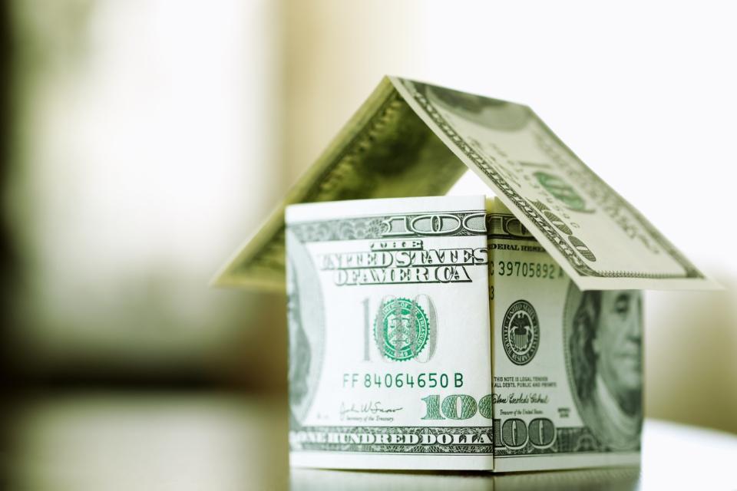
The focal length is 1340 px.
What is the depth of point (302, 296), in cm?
33.2
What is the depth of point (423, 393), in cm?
31.2
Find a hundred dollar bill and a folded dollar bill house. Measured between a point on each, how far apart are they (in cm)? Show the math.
Hundred dollar bill: at (503, 161), depth ≈ 33.2 cm
Folded dollar bill house: at (461, 292), depth ≈ 31.0 cm
Gap across the image ≈ 3.4 cm
Depth gap = 33.2 − 31.0 = 2.2 cm
Distance = √(gap across the image² + depth gap²) = √(3.4² + 2.2²) = 4.0 cm
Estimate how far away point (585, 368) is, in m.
0.331
